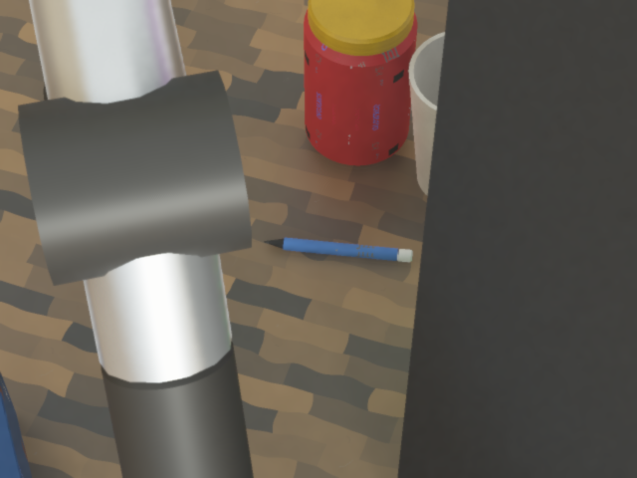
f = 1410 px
Question: Quick one: the surface at 516,358 or the jar at pixel 358,78, which is farther out from the camera?
Answer: jar at pixel 358,78

Question: How far away from the viewer does the surface at 40,300 sit? (Unit: cm) Just the number.
Answer: 91.7

Question: What's the distance from my viewpoint to the surface at 405,106? (Unit: cm) Just the number.
Answer: 94.6

Question: How distant is the pen at pixel 342,249 from the surface at 40,300? (Unit: cm) Just the number.
Answer: 20.0

Question: What's the z-distance of the pen at pixel 342,249 from the camera? (Unit: cm) Just the number.
Answer: 93.0

Question: Q: distance between the jar at pixel 358,78 and the surface at 311,5? (Unit: cm) Just the number.
Answer: 5.5

